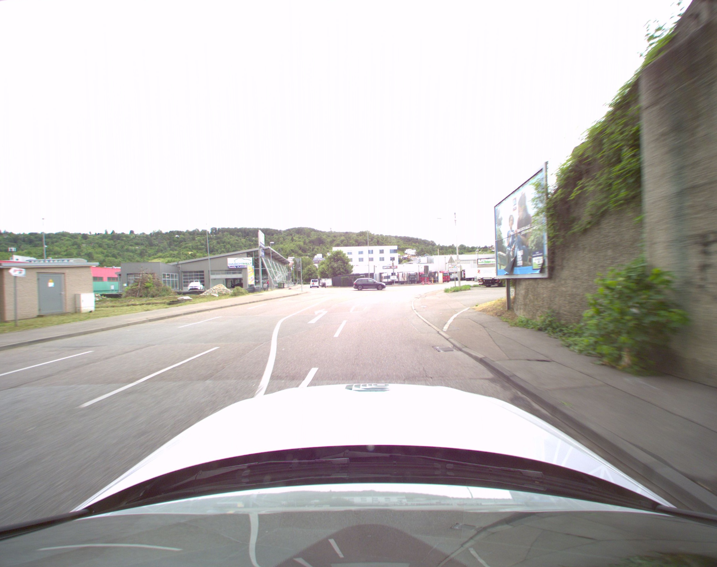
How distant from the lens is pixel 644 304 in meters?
3.66

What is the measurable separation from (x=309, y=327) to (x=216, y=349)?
3.01 metres

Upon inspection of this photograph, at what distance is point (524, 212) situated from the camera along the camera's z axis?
778 centimetres

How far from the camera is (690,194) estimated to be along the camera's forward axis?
3234 millimetres

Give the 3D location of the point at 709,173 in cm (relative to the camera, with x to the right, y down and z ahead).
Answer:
(394, -121, 306)

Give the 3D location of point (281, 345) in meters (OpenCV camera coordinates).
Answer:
(-1.96, 1.48, 6.37)

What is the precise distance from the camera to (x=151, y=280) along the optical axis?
28.2 meters

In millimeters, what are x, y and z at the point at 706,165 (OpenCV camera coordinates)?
(3962, -1327, 3096)

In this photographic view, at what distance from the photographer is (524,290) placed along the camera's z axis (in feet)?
26.3

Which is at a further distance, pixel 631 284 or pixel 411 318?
pixel 411 318

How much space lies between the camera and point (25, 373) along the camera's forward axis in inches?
193

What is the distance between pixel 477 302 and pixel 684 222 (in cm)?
1173

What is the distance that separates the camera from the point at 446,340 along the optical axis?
682cm

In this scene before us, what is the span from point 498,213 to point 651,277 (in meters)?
6.91

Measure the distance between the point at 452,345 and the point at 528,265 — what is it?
3449 mm

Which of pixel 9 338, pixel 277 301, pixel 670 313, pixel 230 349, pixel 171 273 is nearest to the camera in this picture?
pixel 670 313

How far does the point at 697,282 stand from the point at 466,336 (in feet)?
13.5

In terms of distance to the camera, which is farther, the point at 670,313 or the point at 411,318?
the point at 411,318

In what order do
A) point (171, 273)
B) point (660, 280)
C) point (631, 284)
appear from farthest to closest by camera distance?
point (171, 273), point (631, 284), point (660, 280)

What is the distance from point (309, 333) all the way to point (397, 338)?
2.52 meters

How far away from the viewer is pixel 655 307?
3.54 meters

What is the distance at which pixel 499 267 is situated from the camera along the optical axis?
32.8 ft

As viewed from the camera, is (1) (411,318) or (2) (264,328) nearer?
(2) (264,328)
